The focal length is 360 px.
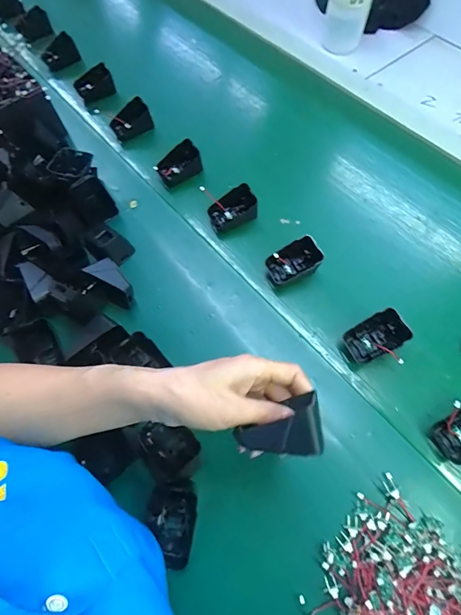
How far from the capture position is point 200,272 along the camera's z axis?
0.47 metres

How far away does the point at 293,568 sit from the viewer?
34.9 cm

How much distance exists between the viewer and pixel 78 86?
63.4 centimetres

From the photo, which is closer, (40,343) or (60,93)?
(40,343)

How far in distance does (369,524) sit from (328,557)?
0.158 ft

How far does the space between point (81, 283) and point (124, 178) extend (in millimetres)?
189

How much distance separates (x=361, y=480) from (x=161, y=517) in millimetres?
198

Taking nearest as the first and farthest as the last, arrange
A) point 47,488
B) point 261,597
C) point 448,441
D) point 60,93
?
point 47,488
point 261,597
point 448,441
point 60,93

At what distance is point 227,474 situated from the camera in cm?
38.5

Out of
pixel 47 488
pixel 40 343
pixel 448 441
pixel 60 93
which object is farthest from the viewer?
pixel 60 93

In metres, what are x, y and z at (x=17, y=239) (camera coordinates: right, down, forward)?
(-0.265, -0.087, 0.449)

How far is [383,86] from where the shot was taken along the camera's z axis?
65.2cm

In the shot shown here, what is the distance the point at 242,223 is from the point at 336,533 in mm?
373

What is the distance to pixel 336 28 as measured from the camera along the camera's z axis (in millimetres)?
626

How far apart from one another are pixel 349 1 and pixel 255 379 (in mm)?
704

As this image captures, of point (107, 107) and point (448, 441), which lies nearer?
point (448, 441)

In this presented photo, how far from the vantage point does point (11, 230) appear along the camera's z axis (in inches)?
18.26

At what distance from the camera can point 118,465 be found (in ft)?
1.28

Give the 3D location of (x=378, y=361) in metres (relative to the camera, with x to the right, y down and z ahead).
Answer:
(0.176, 0.062, 0.432)

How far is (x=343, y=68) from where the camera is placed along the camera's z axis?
663 mm

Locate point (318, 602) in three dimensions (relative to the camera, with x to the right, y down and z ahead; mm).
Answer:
(77, 255, 338)

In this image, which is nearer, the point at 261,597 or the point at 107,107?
the point at 261,597

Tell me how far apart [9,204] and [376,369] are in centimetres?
49.2
